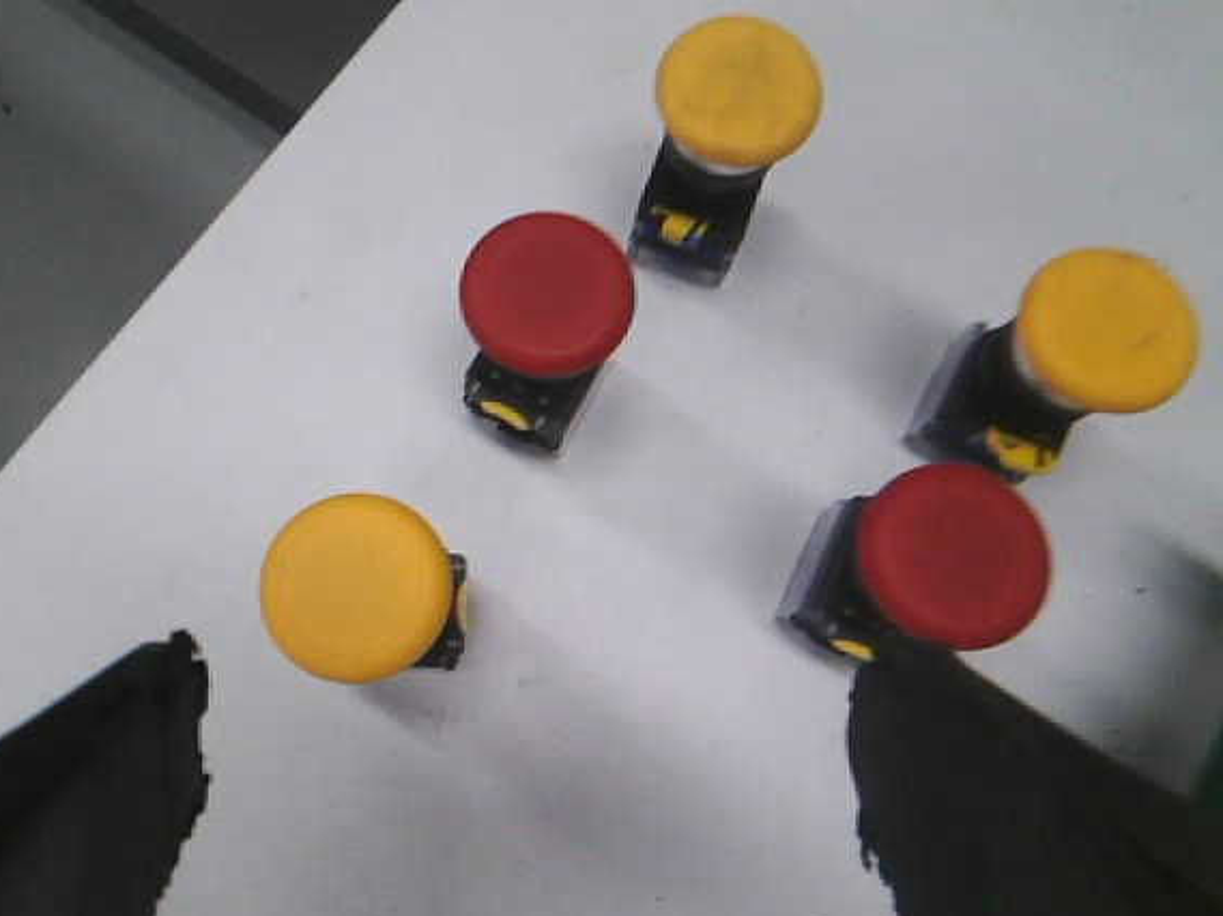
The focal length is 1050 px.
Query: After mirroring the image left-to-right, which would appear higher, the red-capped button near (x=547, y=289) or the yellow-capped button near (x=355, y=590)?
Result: The red-capped button
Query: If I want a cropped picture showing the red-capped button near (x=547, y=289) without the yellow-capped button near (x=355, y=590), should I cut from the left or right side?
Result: Left
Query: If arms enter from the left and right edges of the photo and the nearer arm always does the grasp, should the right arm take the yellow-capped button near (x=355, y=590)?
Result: No
